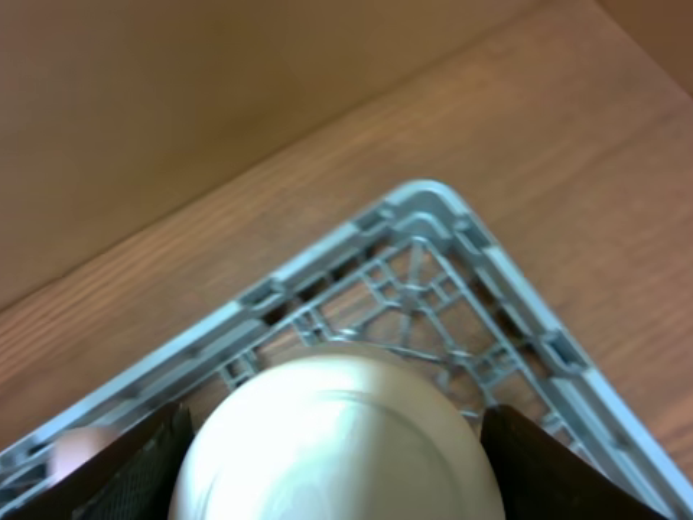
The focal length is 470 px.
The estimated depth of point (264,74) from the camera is 367 millimeters.
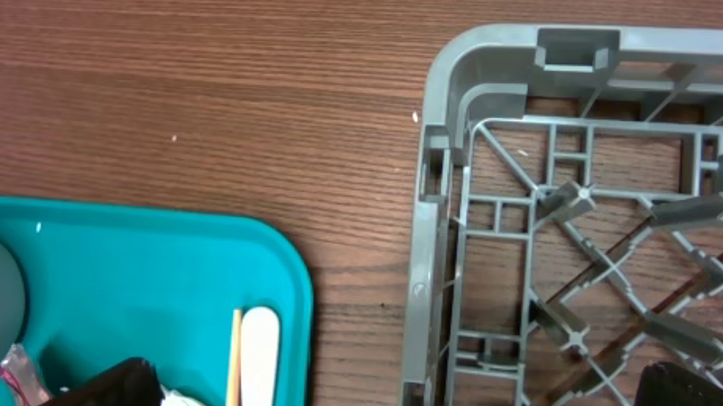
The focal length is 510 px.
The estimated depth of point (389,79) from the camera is 304 millimeters.
